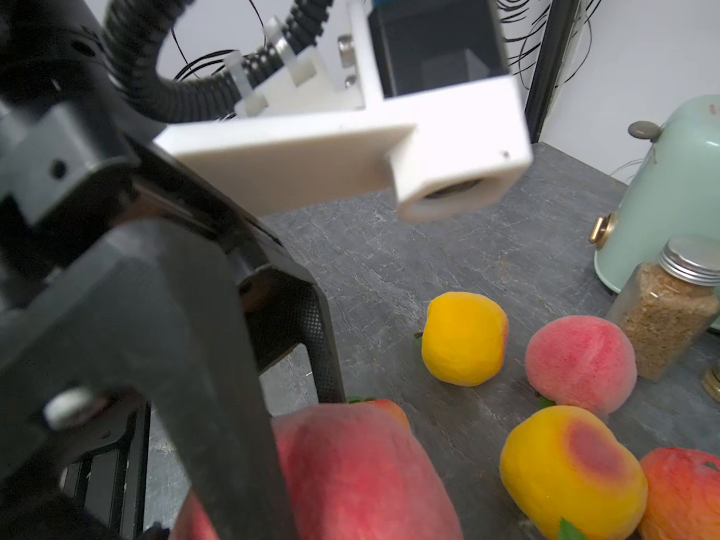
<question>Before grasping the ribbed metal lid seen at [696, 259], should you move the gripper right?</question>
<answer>Yes.</answer>
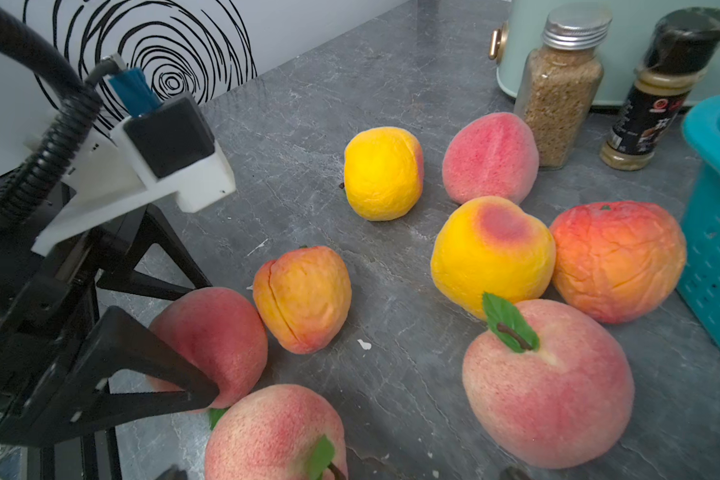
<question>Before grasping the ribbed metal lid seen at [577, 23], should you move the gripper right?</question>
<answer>Yes.</answer>
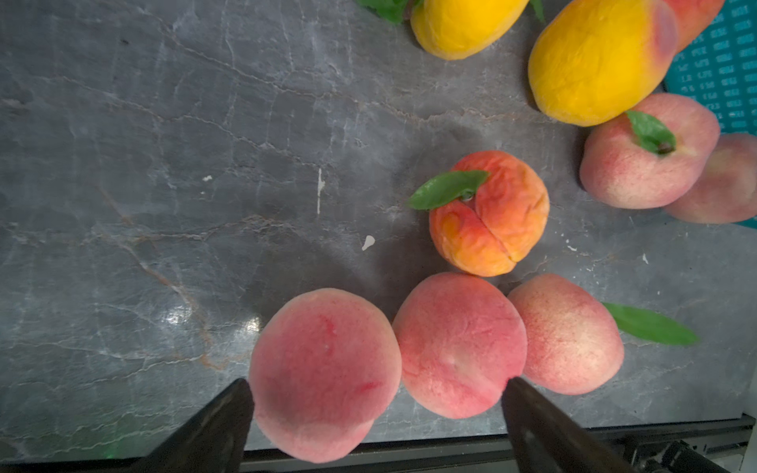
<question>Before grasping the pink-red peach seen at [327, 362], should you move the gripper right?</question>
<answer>No.</answer>
